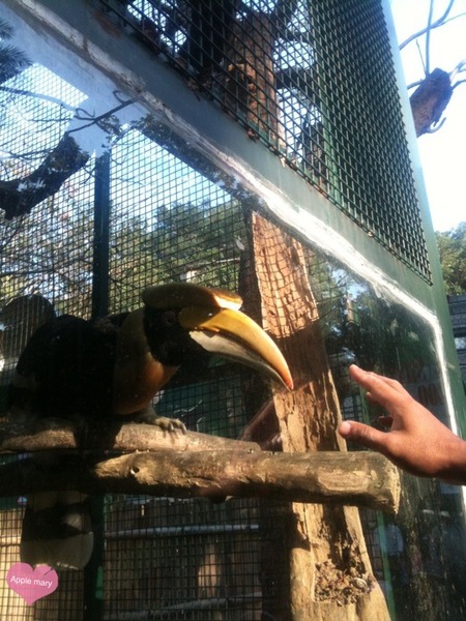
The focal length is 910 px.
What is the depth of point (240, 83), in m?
2.104
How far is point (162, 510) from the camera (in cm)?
184.3
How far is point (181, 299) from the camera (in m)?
1.838
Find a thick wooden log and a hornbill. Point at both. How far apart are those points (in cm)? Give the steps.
Thick wooden log: at (310, 434), depth ~ 195.8 cm
Hornbill: at (121, 387), depth ~ 185.1 cm
Difference in the image plane ~ 40.8 cm
Depth difference = 195.8 - 185.1 = 10.7 cm
Distance = sqrt(difference in the image plane**2 + depth difference**2) = sqrt(40.8**2 + 10.7**2) = 42.2 cm
